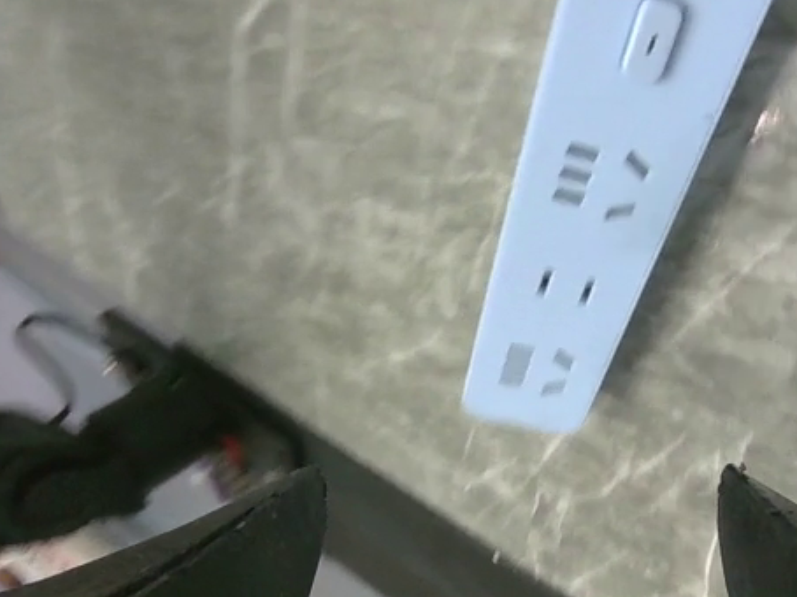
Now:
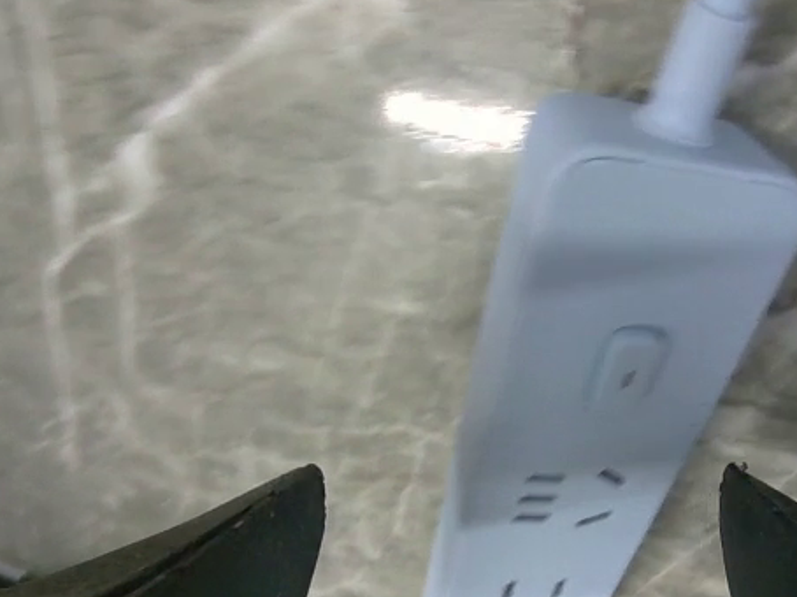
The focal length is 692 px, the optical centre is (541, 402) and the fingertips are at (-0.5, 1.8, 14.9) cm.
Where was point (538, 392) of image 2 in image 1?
[579, 52]
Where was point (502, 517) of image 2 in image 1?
[545, 190]
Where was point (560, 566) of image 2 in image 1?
[590, 264]
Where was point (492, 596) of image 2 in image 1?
[530, 285]
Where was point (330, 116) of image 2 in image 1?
out of view
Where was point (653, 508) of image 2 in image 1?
[669, 213]
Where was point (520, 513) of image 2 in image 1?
[559, 188]
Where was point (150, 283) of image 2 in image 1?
[314, 34]
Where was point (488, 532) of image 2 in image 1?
[531, 205]
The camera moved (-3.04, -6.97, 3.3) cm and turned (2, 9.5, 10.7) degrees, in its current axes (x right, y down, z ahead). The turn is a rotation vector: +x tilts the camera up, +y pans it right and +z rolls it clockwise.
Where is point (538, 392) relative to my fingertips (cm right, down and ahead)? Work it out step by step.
In image 1: (579, 52)
Lens distortion: small
Without the rotation = (579, 52) rotated by (-2, -9.5, -10.7) degrees = (401, 87)
Parallax in y = 87 − 392 = -305 px
Pixels from centre = 87 − 402 = -315 px
Depth = (focal length × move down − pixels from centre × move ahead) ÷ parallax = (692 × (-6.97) − (-315) × 3.3) ÷ (-305) = (-4823.24 − (-1039.5)) ÷ (-305) = -3783.74 ÷ (-305) = 12.4 cm
Right of the camera = (x − centre x) × depth ÷ focal length = (538 − 541) × 12.4 ÷ 692 = -0.1 cm
Down from the camera = (y − centre y) × depth ÷ focal length = (392 − 402) × 12.4 ÷ 692 = -0.2 cm
Offset = (right, down, depth) − fingertips = (-0.1, -0.2, 12.4) − (-0.5, 1.8, 14.9) = (0.4, -2.0, -2.5) cm
Is that point where the fingertips would close? no
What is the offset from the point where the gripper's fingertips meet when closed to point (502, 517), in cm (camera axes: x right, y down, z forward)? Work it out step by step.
In image 1: (545, 190)
Lens distortion: small
Without the rotation = (545, 190) rotated by (-2, -9.5, -10.7) degrees = (393, 226)
Parallax in y = 226 − 517 = -291 px
Pixels from centre = 226 − 402 = -176 px
Depth = (focal length × move down − pixels from centre × move ahead) ÷ parallax = (692 × (-6.97) − (-176) × 3.3) ÷ (-291) = (-4823.24 − (-580.8)) ÷ (-291) = -4242.44 ÷ (-291) = 14.6 cm
Right of the camera = (x − centre x) × depth ÷ focal length = (502 − 541) × 14.6 ÷ 692 = -0.8 cm
Down from the camera = (y − centre y) × depth ÷ focal length = (517 − 402) × 14.6 ÷ 692 = 2.4 cm
Offset = (right, down, depth) − fingertips = (-0.8, 2.4, 14.6) − (-0.5, 1.8, 14.9) = (-0.3, 0.6, -0.3) cm
Is that point where the fingertips would close? yes
